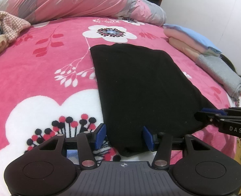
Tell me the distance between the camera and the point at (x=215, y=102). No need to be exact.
10 inches.
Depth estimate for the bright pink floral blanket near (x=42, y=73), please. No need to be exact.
9 inches.
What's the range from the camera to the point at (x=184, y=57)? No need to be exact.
19 inches.
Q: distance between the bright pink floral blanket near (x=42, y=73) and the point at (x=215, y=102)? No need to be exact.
17 inches.
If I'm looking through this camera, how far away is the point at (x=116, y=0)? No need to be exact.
23 inches.
